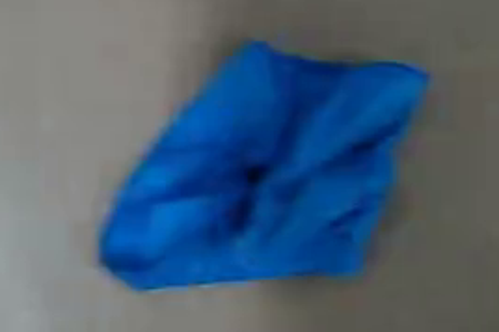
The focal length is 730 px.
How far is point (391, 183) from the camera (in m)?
0.45
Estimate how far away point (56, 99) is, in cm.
43.0
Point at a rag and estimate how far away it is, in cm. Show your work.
Position in the image: (265, 168)
Endpoints: (157, 139), (381, 213)
Span in pixels = sqrt((381 - 157)**2 + (213 - 139)**2) = 236 px
True span ~ 14.4 cm
Depth = focal length * true span / span in pixels = 730 * 14.4 / 236 = 44.5 cm
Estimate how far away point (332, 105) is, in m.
0.42
